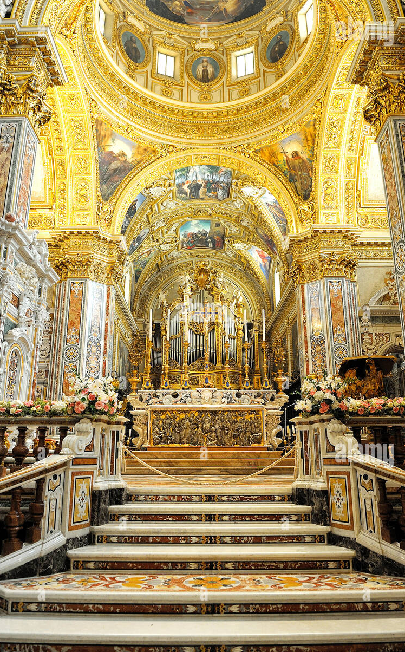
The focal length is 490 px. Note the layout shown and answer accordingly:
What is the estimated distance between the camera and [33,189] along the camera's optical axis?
14460 mm

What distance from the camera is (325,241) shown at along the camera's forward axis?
47.2 feet

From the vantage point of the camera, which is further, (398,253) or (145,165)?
(145,165)

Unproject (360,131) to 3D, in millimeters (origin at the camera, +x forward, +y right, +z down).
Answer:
(13853, 4481, -5502)

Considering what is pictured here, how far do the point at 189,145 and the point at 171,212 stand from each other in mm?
4559

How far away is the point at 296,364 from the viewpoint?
56.2ft

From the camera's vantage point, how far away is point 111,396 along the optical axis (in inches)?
220

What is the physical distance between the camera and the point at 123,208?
15.6 meters

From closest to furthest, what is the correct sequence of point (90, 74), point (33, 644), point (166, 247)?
point (33, 644)
point (90, 74)
point (166, 247)

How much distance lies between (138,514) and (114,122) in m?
12.1

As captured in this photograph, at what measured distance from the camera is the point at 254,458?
395 inches

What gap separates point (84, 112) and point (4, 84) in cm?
578

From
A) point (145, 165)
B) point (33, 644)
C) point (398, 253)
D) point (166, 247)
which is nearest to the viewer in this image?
point (33, 644)

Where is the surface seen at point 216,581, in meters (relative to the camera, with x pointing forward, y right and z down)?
(3.90, 0.12, 2.08)

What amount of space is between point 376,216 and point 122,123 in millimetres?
8096

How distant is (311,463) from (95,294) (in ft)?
32.4

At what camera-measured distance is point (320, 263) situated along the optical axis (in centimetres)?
1431

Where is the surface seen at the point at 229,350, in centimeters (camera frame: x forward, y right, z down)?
(2229, 126, 111)

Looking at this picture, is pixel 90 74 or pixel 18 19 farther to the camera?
pixel 90 74

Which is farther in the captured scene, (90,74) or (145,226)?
(145,226)

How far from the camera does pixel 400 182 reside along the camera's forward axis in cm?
761

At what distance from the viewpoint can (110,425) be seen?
5.81 meters

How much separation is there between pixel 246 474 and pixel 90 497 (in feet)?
14.8
